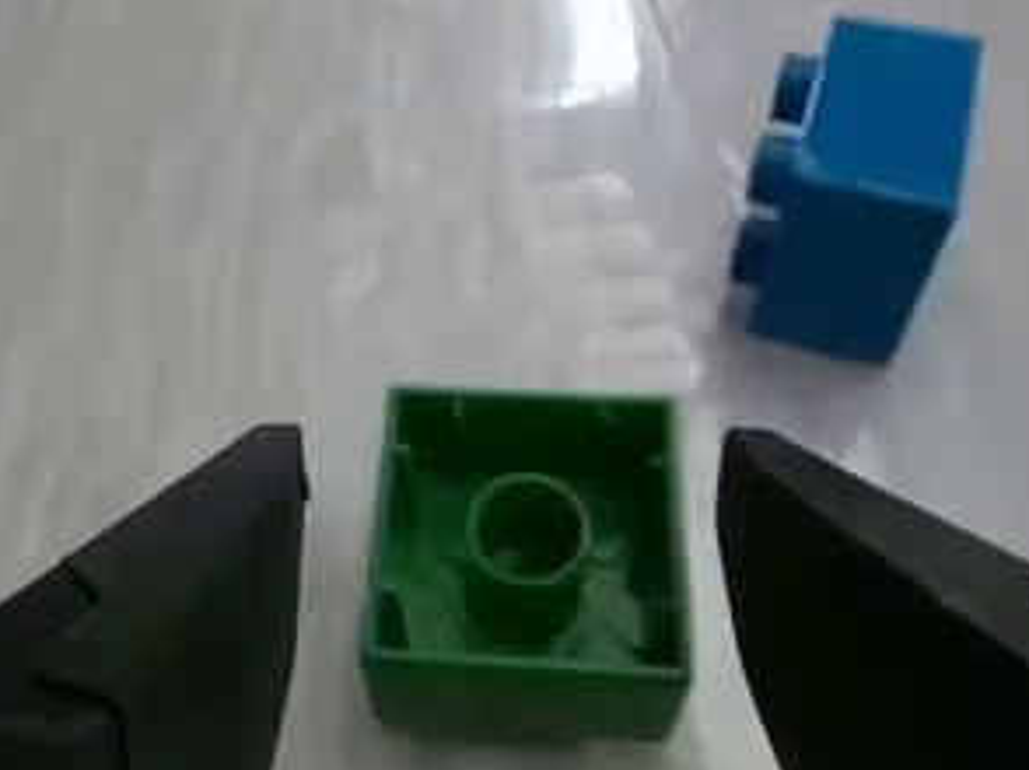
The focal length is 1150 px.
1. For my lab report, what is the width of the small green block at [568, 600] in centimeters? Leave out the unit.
3.1
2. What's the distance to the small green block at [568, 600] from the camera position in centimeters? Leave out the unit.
11.5
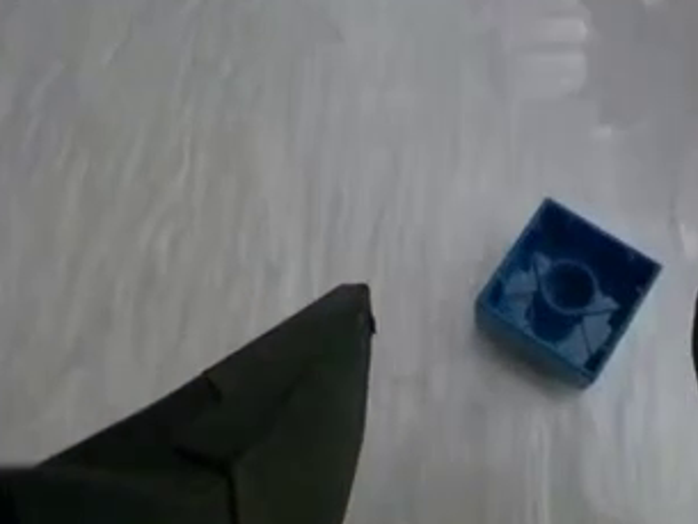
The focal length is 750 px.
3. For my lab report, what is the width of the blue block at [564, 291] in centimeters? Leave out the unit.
3.3
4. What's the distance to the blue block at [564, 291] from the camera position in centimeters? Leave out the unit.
17.9
